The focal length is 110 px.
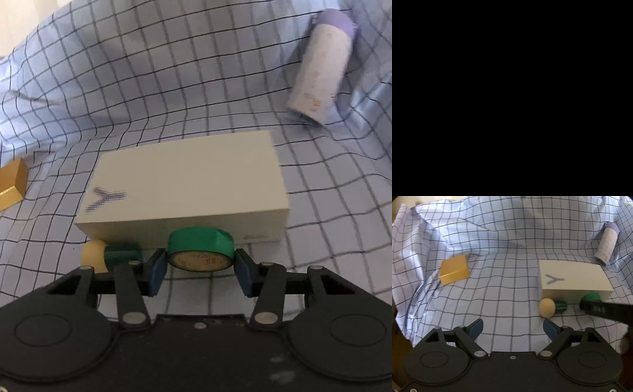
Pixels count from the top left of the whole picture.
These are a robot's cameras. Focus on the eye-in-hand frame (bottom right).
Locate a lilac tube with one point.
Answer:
[606, 244]

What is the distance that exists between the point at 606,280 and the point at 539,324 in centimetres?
19.0

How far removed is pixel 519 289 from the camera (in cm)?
26.1

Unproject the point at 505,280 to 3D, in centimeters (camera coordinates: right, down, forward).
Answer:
(-2.0, -3.6, 28.2)

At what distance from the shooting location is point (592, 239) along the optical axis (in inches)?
12.15

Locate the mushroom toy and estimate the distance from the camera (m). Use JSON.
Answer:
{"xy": [551, 307], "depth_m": 0.195}

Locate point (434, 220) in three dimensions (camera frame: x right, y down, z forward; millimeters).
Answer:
(-268, -252, 246)

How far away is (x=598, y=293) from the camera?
0.19 metres

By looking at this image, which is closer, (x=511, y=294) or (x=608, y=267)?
(x=511, y=294)

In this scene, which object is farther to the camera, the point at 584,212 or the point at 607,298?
the point at 584,212

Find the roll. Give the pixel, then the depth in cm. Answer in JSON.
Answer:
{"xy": [591, 297], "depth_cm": 18.2}

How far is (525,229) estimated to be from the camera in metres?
0.33

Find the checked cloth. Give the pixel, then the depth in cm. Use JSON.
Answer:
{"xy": [497, 294], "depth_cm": 25.4}

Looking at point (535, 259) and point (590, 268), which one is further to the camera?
point (535, 259)

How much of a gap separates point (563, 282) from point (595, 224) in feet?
1.04

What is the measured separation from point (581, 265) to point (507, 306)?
0.20 meters

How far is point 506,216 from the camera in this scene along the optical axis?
296mm

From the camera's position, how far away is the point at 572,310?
214 mm

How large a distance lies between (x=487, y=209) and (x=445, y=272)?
0.746 ft

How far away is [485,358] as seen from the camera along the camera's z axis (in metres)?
0.06

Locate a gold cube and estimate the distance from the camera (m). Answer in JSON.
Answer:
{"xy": [454, 271], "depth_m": 0.263}

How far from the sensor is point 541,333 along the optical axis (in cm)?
18.7
